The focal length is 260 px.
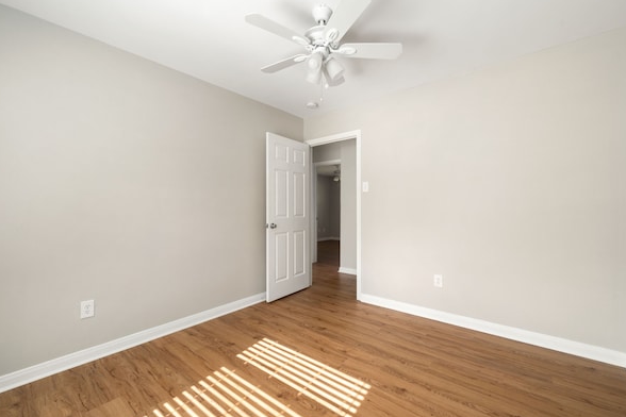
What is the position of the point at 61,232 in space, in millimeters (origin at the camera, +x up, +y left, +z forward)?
(-174, 1822, 1865)

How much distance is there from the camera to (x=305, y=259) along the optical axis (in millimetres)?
3686

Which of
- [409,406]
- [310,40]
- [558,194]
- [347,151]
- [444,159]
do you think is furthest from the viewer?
[347,151]

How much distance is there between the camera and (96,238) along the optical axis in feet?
6.62

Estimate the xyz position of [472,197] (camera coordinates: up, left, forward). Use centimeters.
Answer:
(11, -152, 249)

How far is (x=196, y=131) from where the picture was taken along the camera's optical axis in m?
2.65

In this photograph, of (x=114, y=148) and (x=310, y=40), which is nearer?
(x=310, y=40)

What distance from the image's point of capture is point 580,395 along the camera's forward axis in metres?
1.59

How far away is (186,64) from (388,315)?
3.21m

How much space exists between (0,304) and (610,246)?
4.23 meters

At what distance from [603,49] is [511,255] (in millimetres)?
1691

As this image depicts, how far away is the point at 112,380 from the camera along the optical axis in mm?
1743

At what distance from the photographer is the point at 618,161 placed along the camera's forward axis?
1915 millimetres

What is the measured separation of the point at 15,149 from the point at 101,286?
1097mm

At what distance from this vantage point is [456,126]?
259cm

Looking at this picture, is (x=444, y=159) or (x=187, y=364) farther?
(x=444, y=159)

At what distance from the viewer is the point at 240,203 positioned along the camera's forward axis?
305 centimetres

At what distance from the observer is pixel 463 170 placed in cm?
254

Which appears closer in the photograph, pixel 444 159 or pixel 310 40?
pixel 310 40

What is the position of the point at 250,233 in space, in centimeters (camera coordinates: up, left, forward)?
(-31, 76, 317)

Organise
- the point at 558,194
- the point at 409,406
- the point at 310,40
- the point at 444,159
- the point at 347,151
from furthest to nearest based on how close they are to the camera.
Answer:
the point at 347,151
the point at 444,159
the point at 558,194
the point at 310,40
the point at 409,406

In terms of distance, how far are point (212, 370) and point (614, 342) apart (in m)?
2.95

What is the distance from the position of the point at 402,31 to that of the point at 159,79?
2128 millimetres
